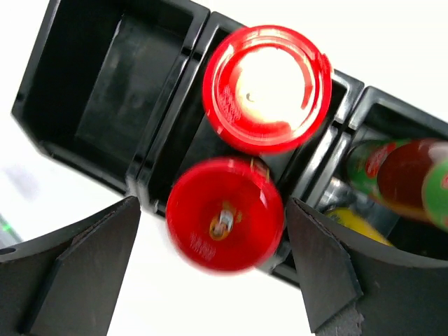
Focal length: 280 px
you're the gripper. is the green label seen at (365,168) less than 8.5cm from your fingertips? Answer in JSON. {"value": false}
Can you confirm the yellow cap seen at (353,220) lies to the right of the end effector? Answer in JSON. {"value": true}
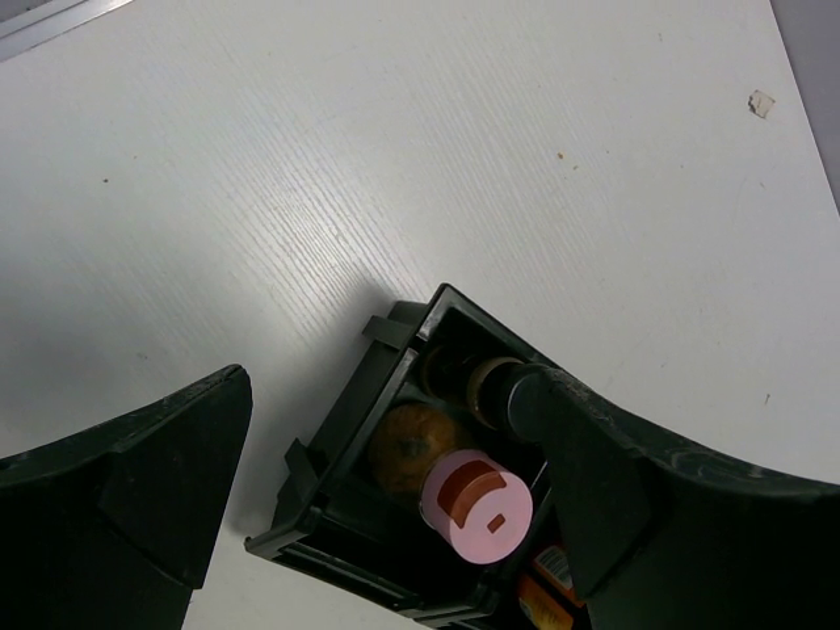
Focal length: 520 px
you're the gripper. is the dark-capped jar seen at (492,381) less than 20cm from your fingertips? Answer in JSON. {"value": true}
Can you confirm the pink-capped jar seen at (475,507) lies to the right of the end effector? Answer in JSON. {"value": true}
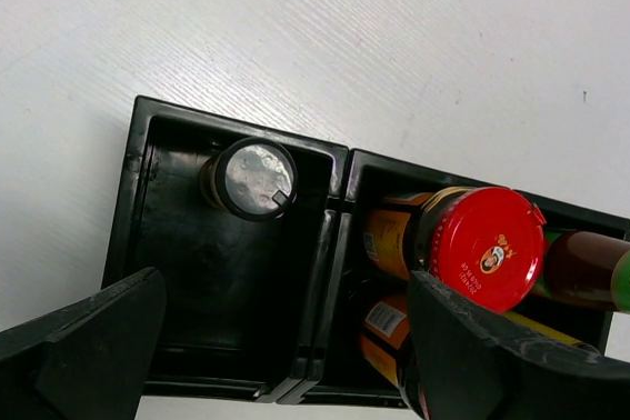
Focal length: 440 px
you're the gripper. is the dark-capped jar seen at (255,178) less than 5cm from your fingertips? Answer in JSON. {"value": false}
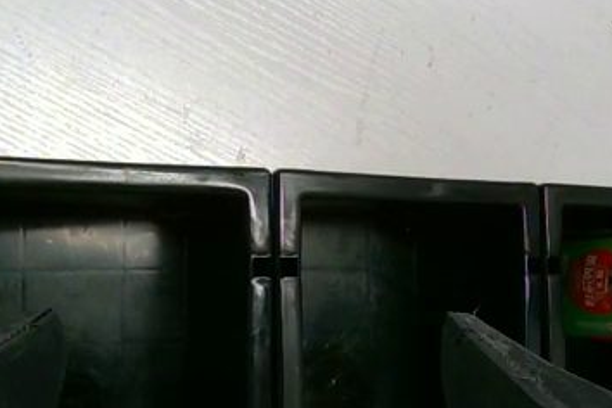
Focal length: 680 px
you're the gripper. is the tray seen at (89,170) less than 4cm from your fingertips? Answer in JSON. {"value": false}
